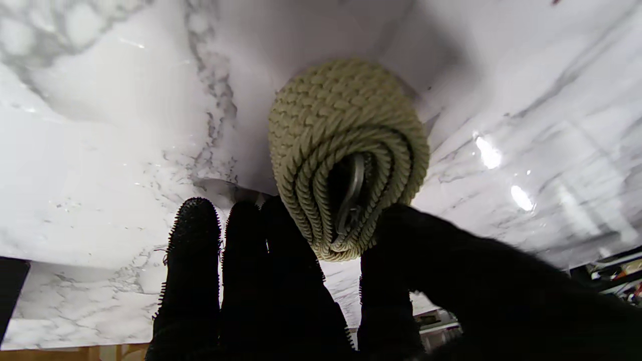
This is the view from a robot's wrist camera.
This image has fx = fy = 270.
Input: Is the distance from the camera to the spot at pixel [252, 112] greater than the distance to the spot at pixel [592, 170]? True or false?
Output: false
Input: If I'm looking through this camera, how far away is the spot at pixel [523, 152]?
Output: 166 millimetres
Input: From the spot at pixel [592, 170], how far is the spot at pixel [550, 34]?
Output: 170 millimetres
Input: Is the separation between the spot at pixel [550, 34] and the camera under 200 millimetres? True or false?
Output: true
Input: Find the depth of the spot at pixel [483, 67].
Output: 108 millimetres
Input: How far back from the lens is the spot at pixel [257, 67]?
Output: 91 millimetres
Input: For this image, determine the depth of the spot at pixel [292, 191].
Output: 98 millimetres
